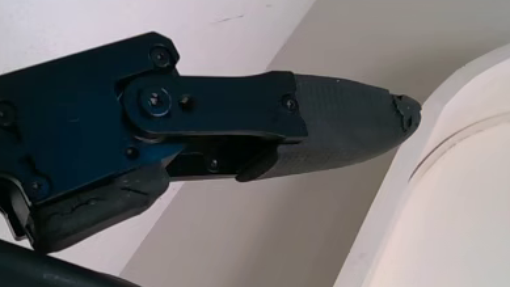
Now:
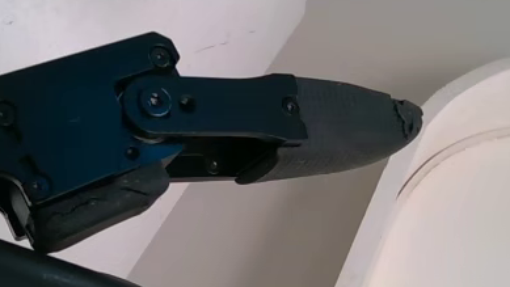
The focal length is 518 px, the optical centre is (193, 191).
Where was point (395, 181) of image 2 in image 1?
[407, 166]
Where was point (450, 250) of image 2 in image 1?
[461, 232]
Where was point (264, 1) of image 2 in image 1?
out of view
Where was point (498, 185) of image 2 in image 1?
out of view
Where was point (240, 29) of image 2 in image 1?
[258, 2]
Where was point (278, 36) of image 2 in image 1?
[296, 10]
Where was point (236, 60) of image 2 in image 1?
[253, 34]
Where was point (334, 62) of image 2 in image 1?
[353, 39]
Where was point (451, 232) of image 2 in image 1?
[464, 214]
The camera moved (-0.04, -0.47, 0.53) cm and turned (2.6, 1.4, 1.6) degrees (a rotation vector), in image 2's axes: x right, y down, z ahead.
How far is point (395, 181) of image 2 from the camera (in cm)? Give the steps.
In image 1: (407, 166)
Lens distortion: small
Without the rotation = (407, 166) rotated by (-2.6, -1.4, -1.6) degrees = (392, 184)
Parallax in x = 392 - 395 = -3 px, too small to triangulate
Depth by eye ≈ 88.9 cm
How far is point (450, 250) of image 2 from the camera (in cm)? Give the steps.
In image 1: (461, 232)
Lens distortion: small
Without the rotation = (461, 232) rotated by (-2.6, -1.4, -1.6) degrees = (448, 248)
Parallax in x = 448 - 450 = -2 px, too small to triangulate
Depth by eye ≈ 99.4 cm
